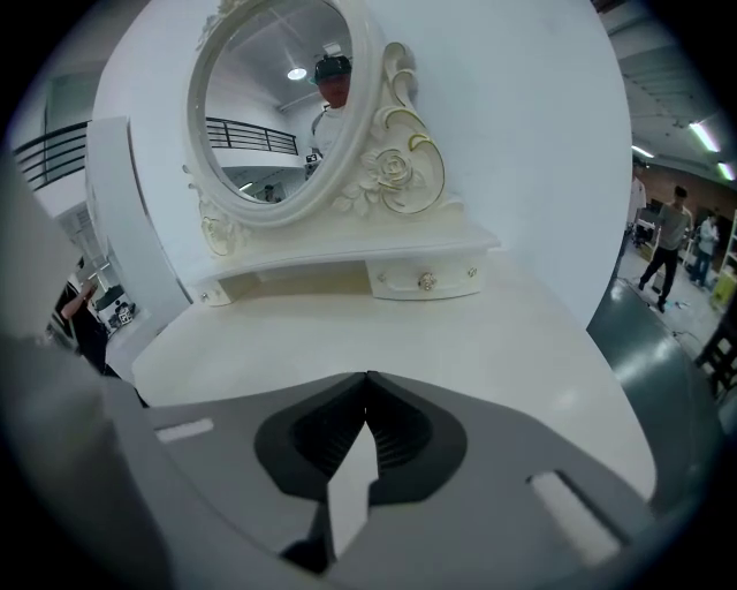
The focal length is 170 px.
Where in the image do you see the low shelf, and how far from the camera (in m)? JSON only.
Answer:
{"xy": [344, 256], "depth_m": 0.245}

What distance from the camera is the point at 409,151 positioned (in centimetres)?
23.8

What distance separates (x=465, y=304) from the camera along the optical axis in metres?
0.235

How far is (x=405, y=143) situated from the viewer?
0.233m

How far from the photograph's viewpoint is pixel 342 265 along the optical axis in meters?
0.364

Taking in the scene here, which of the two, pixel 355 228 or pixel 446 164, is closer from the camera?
pixel 446 164

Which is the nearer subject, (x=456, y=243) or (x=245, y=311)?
(x=456, y=243)

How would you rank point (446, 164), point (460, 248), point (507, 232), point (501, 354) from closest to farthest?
point (501, 354) → point (460, 248) → point (446, 164) → point (507, 232)

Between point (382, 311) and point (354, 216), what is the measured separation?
194mm

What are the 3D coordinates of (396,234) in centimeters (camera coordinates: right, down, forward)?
(4.4, -9.0, 26.5)

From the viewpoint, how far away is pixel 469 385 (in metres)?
0.143

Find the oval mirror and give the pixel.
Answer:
[276,104]

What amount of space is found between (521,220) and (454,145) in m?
0.199

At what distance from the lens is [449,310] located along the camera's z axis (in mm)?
233

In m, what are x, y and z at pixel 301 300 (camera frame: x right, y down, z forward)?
(-0.137, 0.017, 0.337)

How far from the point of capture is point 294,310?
1.027 ft

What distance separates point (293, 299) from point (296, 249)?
0.103 m

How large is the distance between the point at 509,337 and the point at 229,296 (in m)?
0.575

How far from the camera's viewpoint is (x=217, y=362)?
22.6cm
